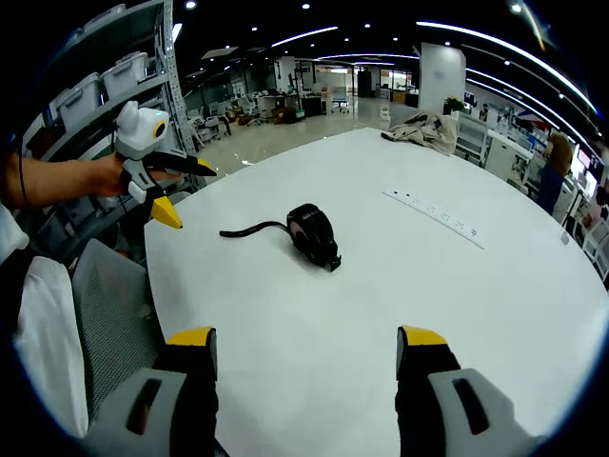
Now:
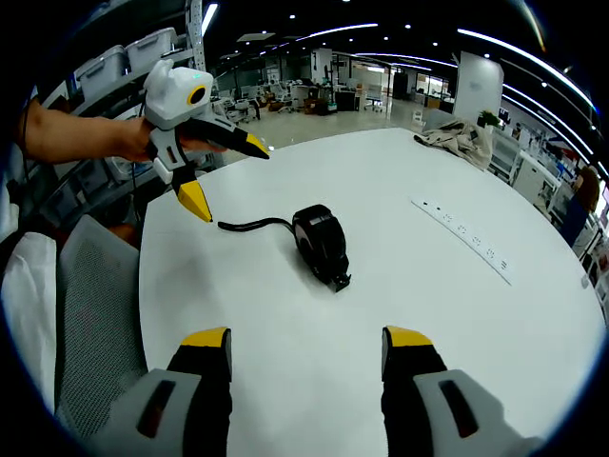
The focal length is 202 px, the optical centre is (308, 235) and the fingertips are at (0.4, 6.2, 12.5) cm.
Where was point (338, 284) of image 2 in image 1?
[332, 264]
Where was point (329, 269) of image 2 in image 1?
[323, 253]
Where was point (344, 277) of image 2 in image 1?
[336, 258]
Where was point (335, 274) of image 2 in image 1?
[328, 257]
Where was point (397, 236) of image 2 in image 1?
[374, 222]
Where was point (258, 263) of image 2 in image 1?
[261, 259]
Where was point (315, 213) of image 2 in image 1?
[305, 210]
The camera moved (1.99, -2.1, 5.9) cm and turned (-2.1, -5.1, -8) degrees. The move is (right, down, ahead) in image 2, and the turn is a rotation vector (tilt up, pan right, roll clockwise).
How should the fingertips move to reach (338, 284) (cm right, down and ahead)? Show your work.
Match in image 1: (332, 264)
Lens distortion: small
With the camera's turn undone = (332, 264) rotated by (2.1, 5.1, 8) degrees = (346, 261)
Disparity in y = 261 - 284 = -23 px
Pixels from centre = 261 - 235 = 26 px
Depth = (focal length · move down - pixels from centre · move ahead) / disparity = (202 · (-2.1) - 26 · 5.9) / (-23) = (-424.2 - 153.4) / (-23) = -577.6 / (-23) = 25.1 cm
Right of the camera ≈ 3.9 cm
Down from the camera ≈ 6.3 cm
From the fingertips = (right, down, depth) - fingertips = (3.9, 6.3, 25.1) - (0.4, 6.2, 12.5) = (3.5, 0.1, 12.6) cm
Between the fingers? no
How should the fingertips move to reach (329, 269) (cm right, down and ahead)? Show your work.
Match in image 1: (323, 253)
Lens distortion: small
With the camera's turn undone = (323, 253) rotated by (2.1, 5.1, 8) degrees = (339, 249)
Disparity in y = 249 - 269 = -20 px
Pixels from centre = 249 - 235 = 14 px
Depth = (focal length · move down - pixels from centre · move ahead) / disparity = (202 · (-2.1) - 14 · 5.9) / (-20) = (-424.2 - 82.6) / (-20) = -506.8 / (-20) = 25.3 cm
Right of the camera = (x - centre x) · depth / focal length = (329 - 308) · 25.3 / 202 = 2.6 cm
Down from the camera = (y - centre y) · depth / focal length = (269 - 235) · 25.3 / 202 = 4.3 cm
From the fingertips = (right, down, depth) - fingertips = (2.6, 4.3, 25.3) - (0.4, 6.2, 12.5) = (2.2, -1.9, 12.8) cm
Between the fingers? no
